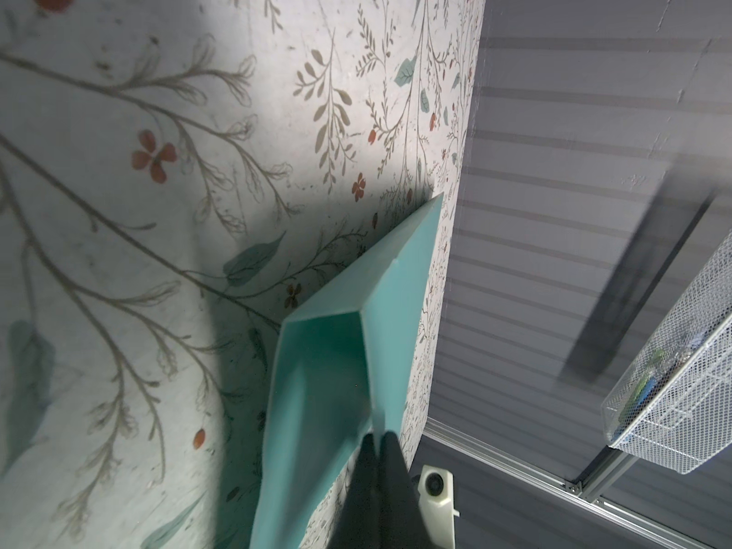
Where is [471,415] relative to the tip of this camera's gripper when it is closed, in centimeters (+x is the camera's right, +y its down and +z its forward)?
(30.3, 32.8, 77.8)

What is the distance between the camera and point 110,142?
0.078m

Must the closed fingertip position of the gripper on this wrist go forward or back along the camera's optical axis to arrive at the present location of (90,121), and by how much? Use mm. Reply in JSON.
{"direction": "back", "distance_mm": 20}

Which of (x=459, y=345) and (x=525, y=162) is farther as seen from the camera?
(x=459, y=345)

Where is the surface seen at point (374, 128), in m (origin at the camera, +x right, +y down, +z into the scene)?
(0.006, -0.087, 0.196)

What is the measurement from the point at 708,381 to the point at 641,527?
611 millimetres

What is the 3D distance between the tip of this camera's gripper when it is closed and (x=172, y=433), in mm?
76

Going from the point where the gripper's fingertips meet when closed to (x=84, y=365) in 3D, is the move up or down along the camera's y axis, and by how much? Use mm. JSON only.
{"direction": "up", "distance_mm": 28}

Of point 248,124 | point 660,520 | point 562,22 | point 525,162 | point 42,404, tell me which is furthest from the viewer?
point 660,520

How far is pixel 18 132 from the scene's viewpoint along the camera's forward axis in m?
0.065

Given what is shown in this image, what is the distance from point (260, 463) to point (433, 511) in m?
0.246

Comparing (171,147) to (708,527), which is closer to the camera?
(171,147)

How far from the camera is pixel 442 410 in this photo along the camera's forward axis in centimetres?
92.6

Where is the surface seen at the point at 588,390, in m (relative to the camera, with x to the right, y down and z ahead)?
(0.482, 0.234, 0.645)

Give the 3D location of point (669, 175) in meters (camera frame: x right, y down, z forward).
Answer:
(0.417, -0.127, 0.405)

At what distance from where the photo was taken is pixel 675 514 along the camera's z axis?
70.5 cm

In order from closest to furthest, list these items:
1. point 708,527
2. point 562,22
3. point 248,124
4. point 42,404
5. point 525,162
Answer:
1. point 42,404
2. point 248,124
3. point 562,22
4. point 525,162
5. point 708,527

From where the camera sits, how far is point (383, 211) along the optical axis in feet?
0.792

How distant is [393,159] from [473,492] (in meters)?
0.934

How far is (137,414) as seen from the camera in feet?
0.331

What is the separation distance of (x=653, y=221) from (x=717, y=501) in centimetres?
65.5

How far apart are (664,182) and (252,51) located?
0.549 meters

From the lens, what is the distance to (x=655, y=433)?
18.99 inches

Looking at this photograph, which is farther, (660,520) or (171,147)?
(660,520)

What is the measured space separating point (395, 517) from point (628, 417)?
2.069 feet

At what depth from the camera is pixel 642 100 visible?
0.380m

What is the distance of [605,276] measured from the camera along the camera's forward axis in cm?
51.0
